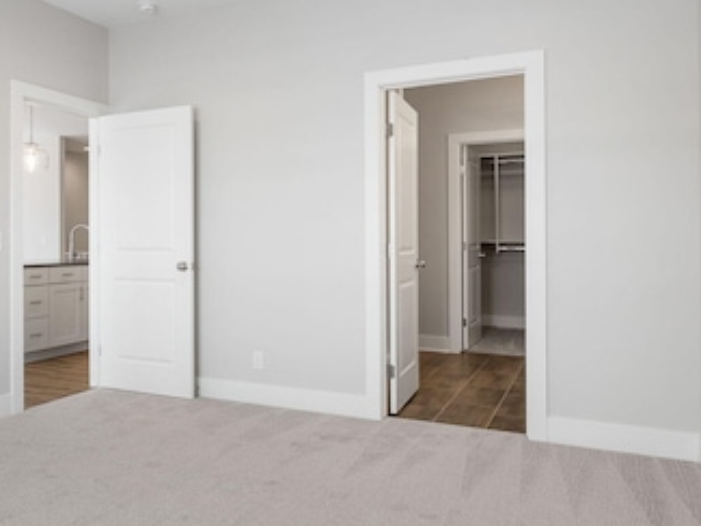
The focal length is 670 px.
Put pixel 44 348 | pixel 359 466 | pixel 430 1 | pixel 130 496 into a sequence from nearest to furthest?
1. pixel 130 496
2. pixel 359 466
3. pixel 430 1
4. pixel 44 348

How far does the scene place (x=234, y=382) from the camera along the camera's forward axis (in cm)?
461

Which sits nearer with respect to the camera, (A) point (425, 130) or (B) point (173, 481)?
(B) point (173, 481)

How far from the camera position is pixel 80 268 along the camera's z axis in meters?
6.33

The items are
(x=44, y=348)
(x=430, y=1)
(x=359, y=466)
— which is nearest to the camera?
(x=359, y=466)

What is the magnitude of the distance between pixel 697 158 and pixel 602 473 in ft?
5.26

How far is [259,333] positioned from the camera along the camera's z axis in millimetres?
4549

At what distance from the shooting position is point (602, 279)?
385cm

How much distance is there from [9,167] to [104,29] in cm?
153

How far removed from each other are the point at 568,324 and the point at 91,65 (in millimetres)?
3643

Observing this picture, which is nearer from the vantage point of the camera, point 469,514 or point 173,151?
point 469,514

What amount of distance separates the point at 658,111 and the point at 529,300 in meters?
1.16

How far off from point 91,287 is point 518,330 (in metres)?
5.53

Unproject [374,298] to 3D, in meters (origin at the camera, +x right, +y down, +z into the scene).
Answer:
(0.12, 0.21, 4.24)

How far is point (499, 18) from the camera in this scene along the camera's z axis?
3971 millimetres

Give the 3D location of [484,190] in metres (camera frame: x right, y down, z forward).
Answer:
(1.62, -0.94, 8.97)

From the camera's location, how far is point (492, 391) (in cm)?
528

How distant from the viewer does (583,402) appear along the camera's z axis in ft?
12.8

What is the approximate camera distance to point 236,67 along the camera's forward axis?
4539 mm

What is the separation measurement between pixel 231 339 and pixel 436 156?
3.27m

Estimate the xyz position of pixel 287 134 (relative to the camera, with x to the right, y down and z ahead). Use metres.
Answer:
(-0.43, -0.86, 4.43)

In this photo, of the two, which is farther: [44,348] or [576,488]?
[44,348]

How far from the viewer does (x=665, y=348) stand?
3.77 meters
